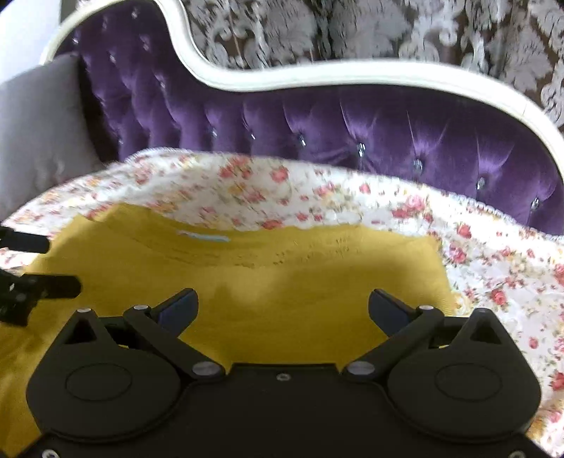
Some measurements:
Query: The point at [295, 75] closer than 0.2m to the lens?
1. No
2. Yes
Result: 1
Query: Please tell me whether the point at [284, 270] or the point at [353, 202] is farther from the camera.
1. the point at [284, 270]
2. the point at [353, 202]
Result: 2
Query: Can you estimate how far the point at [390, 252] is from the point at [353, 202]?
1. 0.10m
2. 0.19m
3. 0.34m
Result: 1
Query: Distance between the point at [184, 114] and the point at [471, 144] please
1. 0.51m
2. 0.92m
3. 3.03m
4. 1.67m
Result: 1
Query: distance camera the point at [390, 252]
1. 0.21m
2. 0.10m
Result: 1
Query: checking depth order, the point at [364, 182] or the point at [184, 114] nearer the camera?
1. the point at [184, 114]
2. the point at [364, 182]
Result: 2
Query: The point at [471, 144]: more than 0.1m from the lens or not?
1. No
2. Yes
Result: 2
